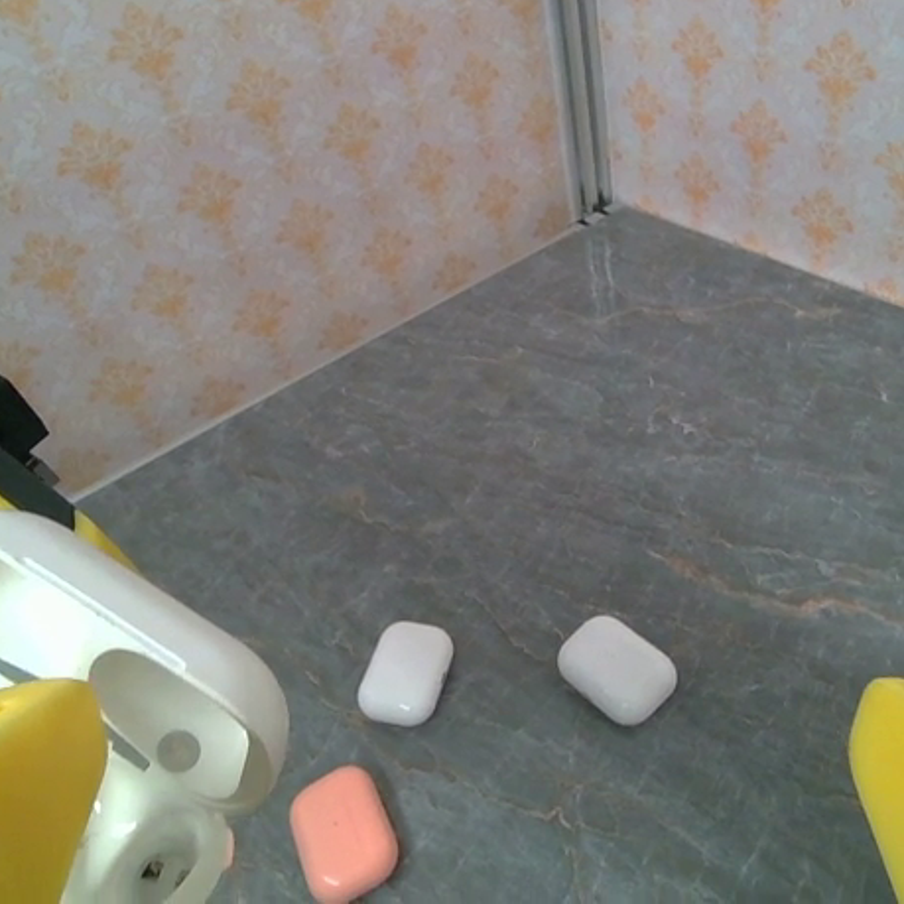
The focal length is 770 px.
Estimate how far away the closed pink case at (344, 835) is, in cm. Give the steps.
Physical size ≈ 4.5 cm
Opposite edges: (298, 855), (389, 816)
Size in pixels = √((389 - 298)² + (855 - 816)²) = 99 px
Distance = focal length · physical size / size in pixels = 770 · 4.5 / 99 = 35.0 cm
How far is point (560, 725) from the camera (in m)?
0.404
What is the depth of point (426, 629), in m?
0.446
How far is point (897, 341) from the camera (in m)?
0.580
